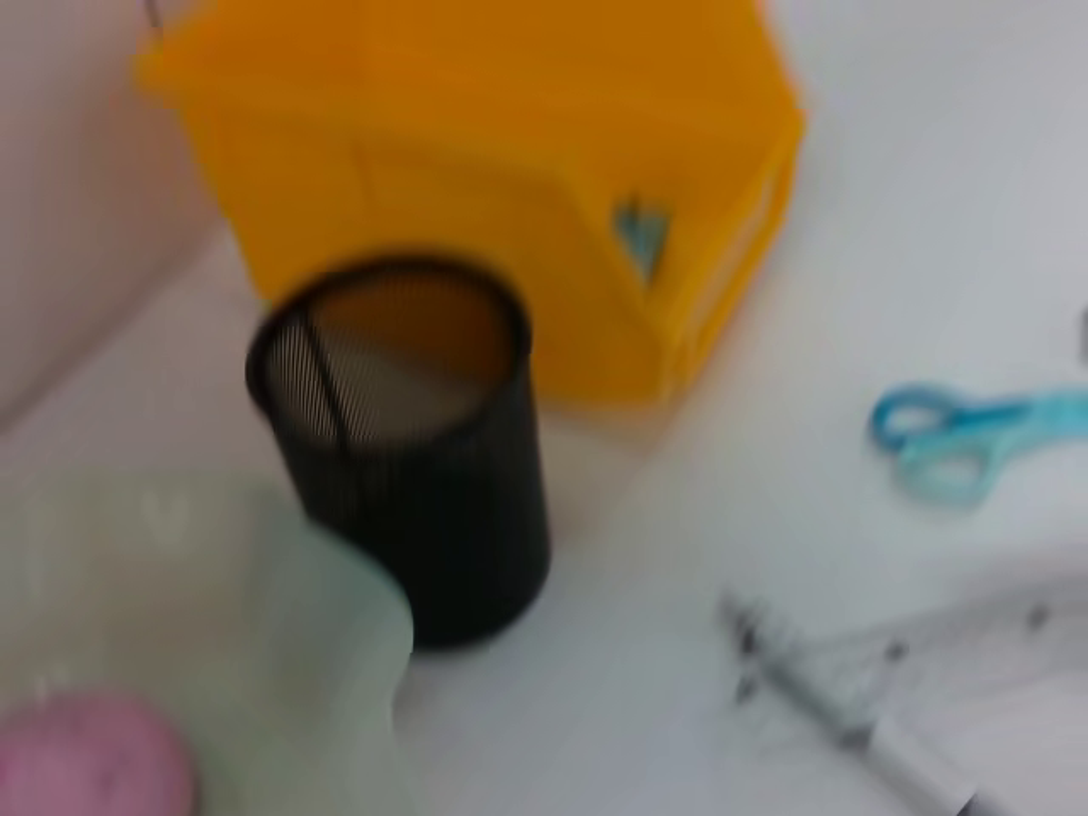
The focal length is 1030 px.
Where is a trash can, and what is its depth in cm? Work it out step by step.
Pixel: (391, 383)
Endpoints: (345, 266), (515, 618)
Span in the image = √((515 − 345)² + (618 − 266)²) = 391 px
Real span ≈ 12.9 cm
Depth = focal length × real span / span in the image = 1030 × 12.9 / 391 = 34.0 cm
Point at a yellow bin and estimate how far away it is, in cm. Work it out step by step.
Pixel: (599, 148)
Endpoints: (220, 202), (786, 202)
Span in the image = 786 − 220 = 566 px
Real span ≈ 23.3 cm
Depth = focal length × real span / span in the image = 1030 × 23.3 / 566 = 42.4 cm
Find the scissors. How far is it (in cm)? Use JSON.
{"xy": [954, 451], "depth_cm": 37.8}
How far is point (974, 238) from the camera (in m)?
0.459
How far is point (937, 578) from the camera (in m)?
0.349
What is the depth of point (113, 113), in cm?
44.2
